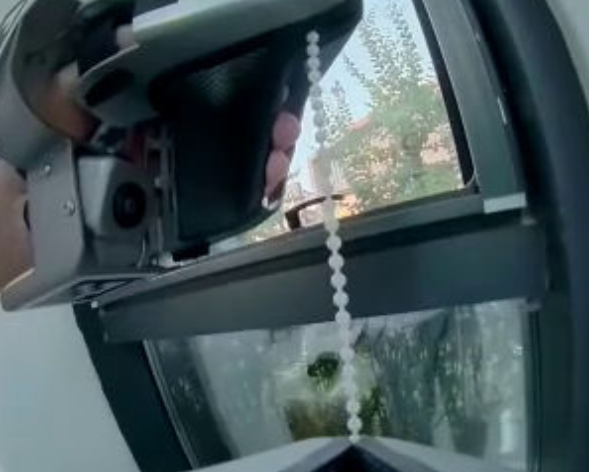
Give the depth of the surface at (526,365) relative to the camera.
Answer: The depth is 262 mm.
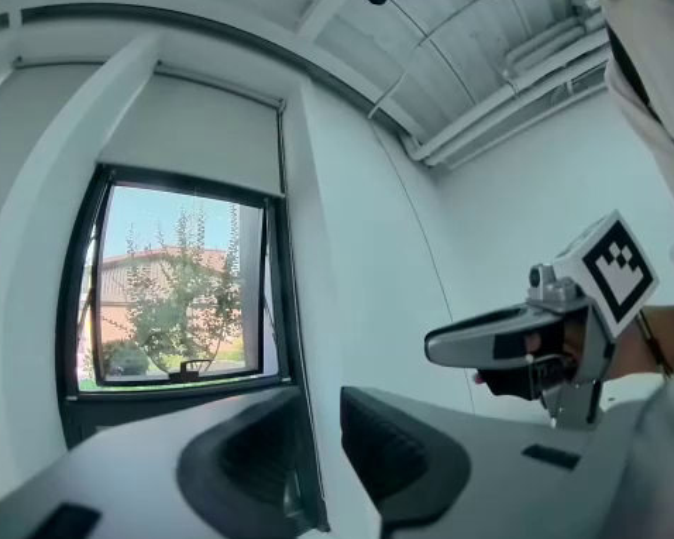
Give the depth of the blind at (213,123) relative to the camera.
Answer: The depth is 776 mm.
